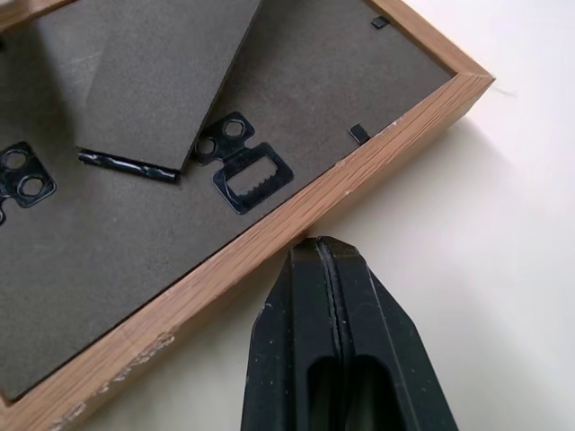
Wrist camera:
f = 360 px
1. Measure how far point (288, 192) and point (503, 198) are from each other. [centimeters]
~8.0 centimeters
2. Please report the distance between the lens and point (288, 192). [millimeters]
~97 millimeters
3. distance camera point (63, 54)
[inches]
~4.7 inches
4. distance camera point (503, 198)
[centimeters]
~12.3 centimeters
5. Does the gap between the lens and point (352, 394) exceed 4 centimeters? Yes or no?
yes
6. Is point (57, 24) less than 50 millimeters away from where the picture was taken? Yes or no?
no
